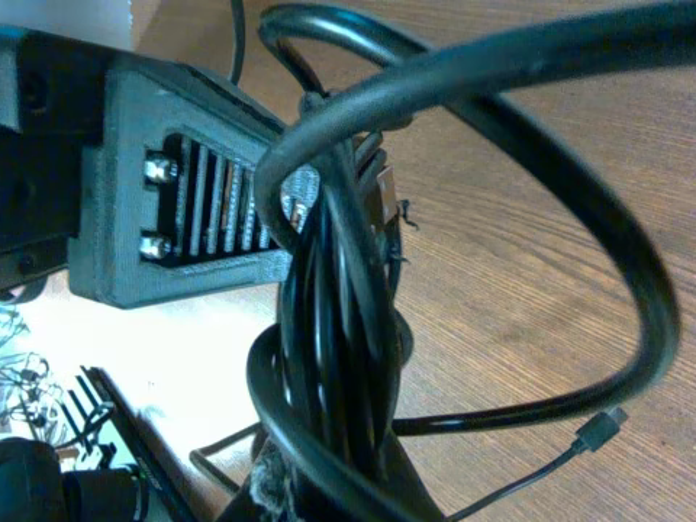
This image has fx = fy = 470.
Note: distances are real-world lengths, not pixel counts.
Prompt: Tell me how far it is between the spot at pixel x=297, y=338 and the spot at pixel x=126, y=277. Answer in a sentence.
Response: The spot at pixel x=126, y=277 lies at a distance from the spot at pixel x=297, y=338 of about 6.8 cm.

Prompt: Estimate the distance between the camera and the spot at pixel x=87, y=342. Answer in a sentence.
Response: The z-distance from the camera to the spot at pixel x=87, y=342 is 60.4 cm.

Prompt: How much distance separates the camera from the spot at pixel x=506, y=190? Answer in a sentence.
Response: From where the picture was taken, the spot at pixel x=506, y=190 is about 34.5 cm away.

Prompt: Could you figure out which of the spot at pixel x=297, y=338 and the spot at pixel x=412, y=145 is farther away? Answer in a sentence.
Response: Depth comparison of the spot at pixel x=297, y=338 and the spot at pixel x=412, y=145: the farther is the spot at pixel x=412, y=145.

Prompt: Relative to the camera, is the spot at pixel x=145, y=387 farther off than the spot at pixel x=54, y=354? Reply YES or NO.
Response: NO

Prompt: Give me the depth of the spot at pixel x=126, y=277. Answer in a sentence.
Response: As far as I can tell, the spot at pixel x=126, y=277 is 12.6 cm from the camera.

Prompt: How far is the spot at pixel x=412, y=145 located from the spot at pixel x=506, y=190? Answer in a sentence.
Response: The vector from the spot at pixel x=412, y=145 to the spot at pixel x=506, y=190 has a length of 9.8 cm.

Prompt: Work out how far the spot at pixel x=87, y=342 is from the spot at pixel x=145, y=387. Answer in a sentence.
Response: The real-world distance between the spot at pixel x=87, y=342 and the spot at pixel x=145, y=387 is approximately 15.3 cm.

